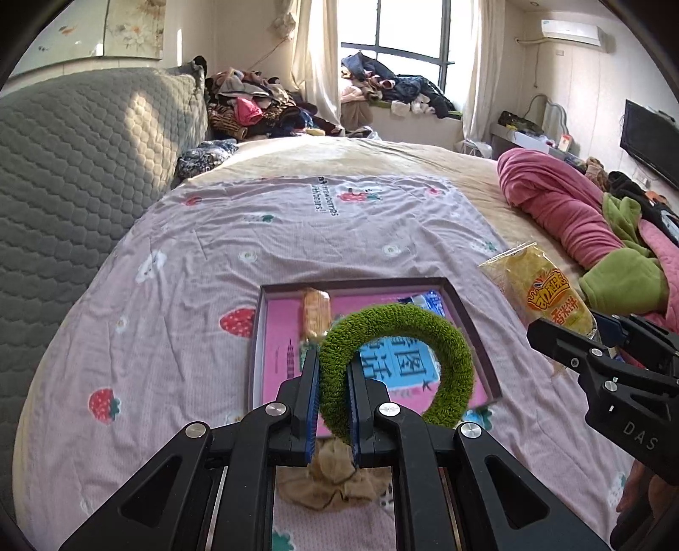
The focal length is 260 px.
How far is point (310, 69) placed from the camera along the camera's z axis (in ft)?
5.447

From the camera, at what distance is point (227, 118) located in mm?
1235

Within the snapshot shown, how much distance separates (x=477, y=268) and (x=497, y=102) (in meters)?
3.018

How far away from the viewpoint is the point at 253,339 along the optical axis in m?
0.318

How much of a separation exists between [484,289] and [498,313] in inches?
2.28

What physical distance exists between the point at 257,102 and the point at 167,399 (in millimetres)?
1765

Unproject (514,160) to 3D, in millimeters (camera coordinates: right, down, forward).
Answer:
(633, -461, 685)

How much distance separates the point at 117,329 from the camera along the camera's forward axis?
32.5cm

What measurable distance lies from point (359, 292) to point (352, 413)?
1.119 feet

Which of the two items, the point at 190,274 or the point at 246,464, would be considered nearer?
the point at 246,464

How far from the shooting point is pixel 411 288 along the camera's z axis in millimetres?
420

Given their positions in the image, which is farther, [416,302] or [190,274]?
[190,274]

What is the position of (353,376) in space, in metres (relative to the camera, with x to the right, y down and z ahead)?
(0.007, 0.033, 0.097)

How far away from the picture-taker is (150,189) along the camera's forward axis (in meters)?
0.712

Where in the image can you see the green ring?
(450, 360)

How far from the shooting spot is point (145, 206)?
2.280 ft

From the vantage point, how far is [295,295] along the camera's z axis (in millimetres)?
402

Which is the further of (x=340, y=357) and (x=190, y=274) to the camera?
(x=190, y=274)
